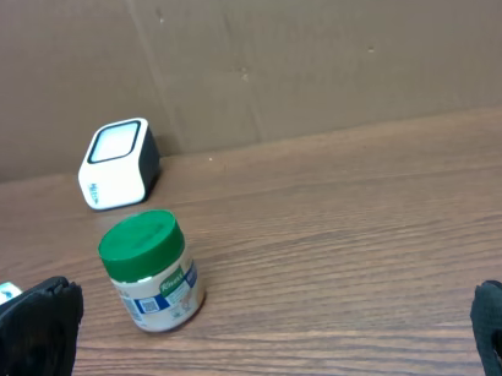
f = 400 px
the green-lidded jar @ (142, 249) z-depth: 31 centimeters
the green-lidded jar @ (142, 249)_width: 6 centimeters
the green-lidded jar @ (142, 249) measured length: 10 centimeters
